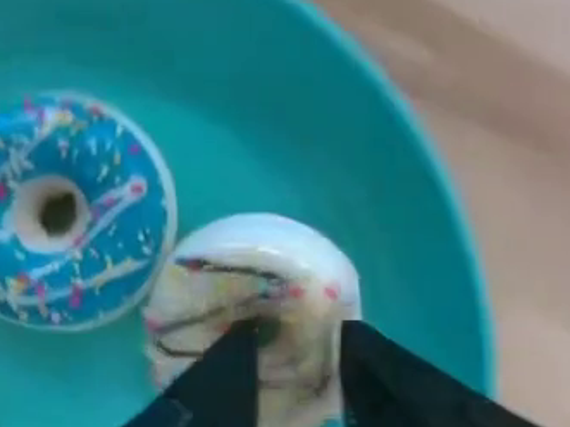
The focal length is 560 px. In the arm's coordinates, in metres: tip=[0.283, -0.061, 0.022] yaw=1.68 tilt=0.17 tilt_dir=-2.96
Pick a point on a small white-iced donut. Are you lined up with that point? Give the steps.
Small white-iced donut: pixel (223, 293)
Where the gripper would land: (309, 349)
Error right in the picture ≈ -0.017 m
Error up in the picture ≈ 0.012 m
Picture right, in the arm's axes = (cos(yaw), sin(yaw)) = (cos(1.68), sin(1.68)) = (-0.109, 0.994)
Picture up, in the arm's axes = (-sin(yaw), cos(yaw)) = (-0.994, -0.109)
Move = error right × picture right + error up × picture up = -0.017 × (-0.109, 0.994) + 0.012 × (-0.994, -0.109) = (-0.010, -0.018) m
New position = tip + move = (0.283, -0.061) + (-0.010, -0.018) = (0.273, -0.079) m
Distance to move = √((-0.010)² + (-0.018)²) = 0.021 m
Lined up (within 0.02 m)? 0.021 ≥ 0.02, so no
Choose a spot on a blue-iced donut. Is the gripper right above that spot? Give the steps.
Blue-iced donut: pixel (52, 209)
Where the gripper would land: (309, 349)
Error right in the picture ≈ -0.053 m
Error up in the picture ≈ 0.026 m
Picture right, in the arm's axes = (cos(yaw), sin(yaw)) = (cos(1.68), sin(1.68)) = (-0.109, 0.994)
Picture up, in the arm's axes = (-sin(yaw), cos(yaw)) = (-0.994, -0.109)
Move = error right × picture right + error up × picture up = -0.053 × (-0.109, 0.994) + 0.026 × (-0.994, -0.109) = (-0.020, -0.056) m
New position = tip + move = (0.283, -0.061) + (-0.020, -0.056) = (0.263, -0.117) m
Distance to move = √((-0.020)² + (-0.056)²) = 0.059 m
Lined up (within 0.02 m)? 0.059 ≥ 0.02, so no
